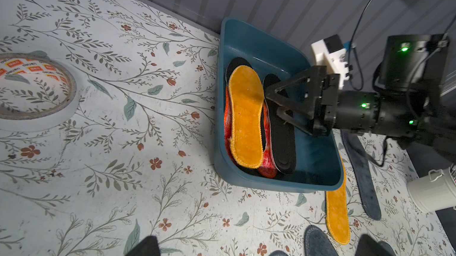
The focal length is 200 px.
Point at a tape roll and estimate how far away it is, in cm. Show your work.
Pixel: (24, 92)
Endpoints: (25, 53), (25, 131)
Apparent span = 131 − 53 = 78 px
Actual span ≈ 9.2 cm
Depth = focal length × actual span ÷ apparent span = 200 × 9.2 ÷ 78 = 23.6 cm
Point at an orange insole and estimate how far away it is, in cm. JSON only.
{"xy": [245, 87], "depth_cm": 39.7}
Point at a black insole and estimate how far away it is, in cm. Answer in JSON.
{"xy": [283, 152], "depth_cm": 38.3}
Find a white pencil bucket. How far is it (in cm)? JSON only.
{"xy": [434, 193], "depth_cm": 54.9}
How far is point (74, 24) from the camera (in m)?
0.319
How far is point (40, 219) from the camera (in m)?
0.203
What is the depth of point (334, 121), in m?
0.284
